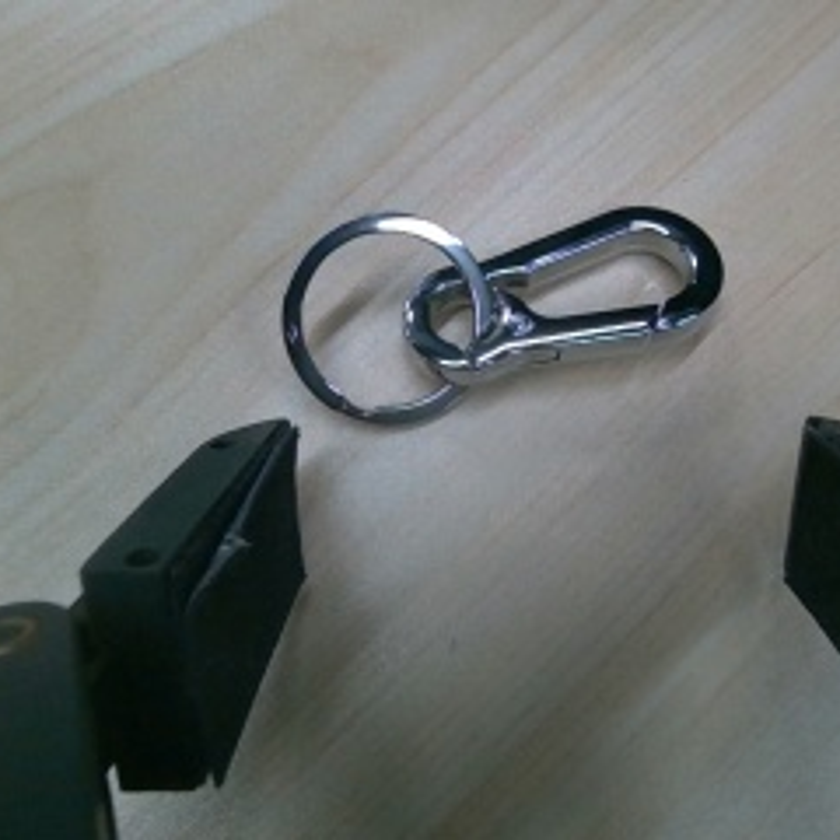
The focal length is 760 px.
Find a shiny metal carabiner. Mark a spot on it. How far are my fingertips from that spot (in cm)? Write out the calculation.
Where the fingertips would meet: at (537, 470), depth: about 11.4 cm
Shiny metal carabiner: at (530, 341), depth: about 11.1 cm
Forward = object depth - fingertip depth = 11.1 - 11.4 = -0.3 cm
Right of the fingertips: about -0.1 cm
Down from the fingertips: about -1.9 cm
Distance = sqrt(forward^2 + right^2 + down^2) = sqrt((-0.3)^2 + (-0.1)^2 + (-1.9)^2) = 1.9 cm
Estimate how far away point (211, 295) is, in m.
0.117
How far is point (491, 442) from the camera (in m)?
0.114
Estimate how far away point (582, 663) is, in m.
0.108
